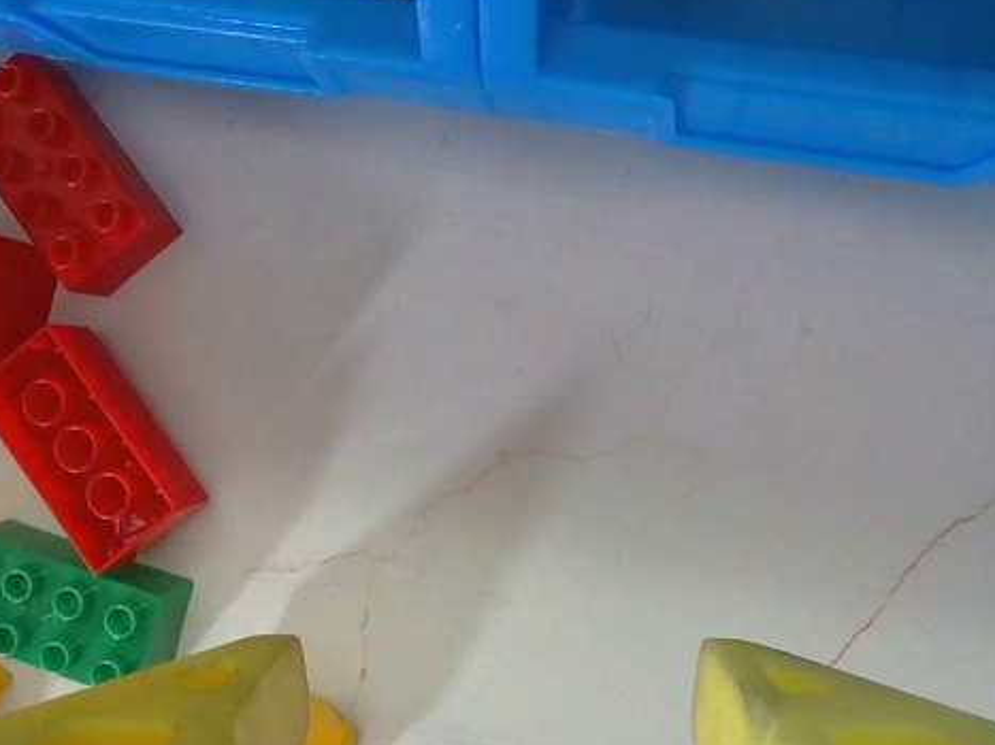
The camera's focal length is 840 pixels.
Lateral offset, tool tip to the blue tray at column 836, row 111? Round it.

Right: 3 inches.

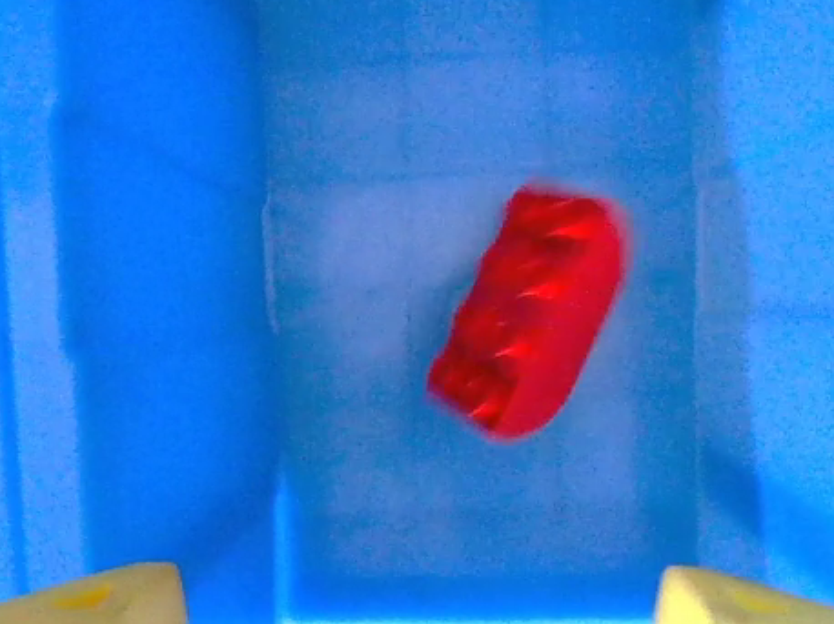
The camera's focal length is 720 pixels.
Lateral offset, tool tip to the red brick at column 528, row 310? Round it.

Right: 1 inch.

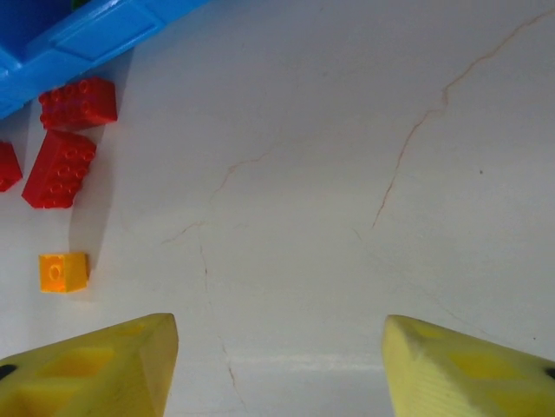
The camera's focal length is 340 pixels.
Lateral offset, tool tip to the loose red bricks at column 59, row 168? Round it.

Left: 7 inches.

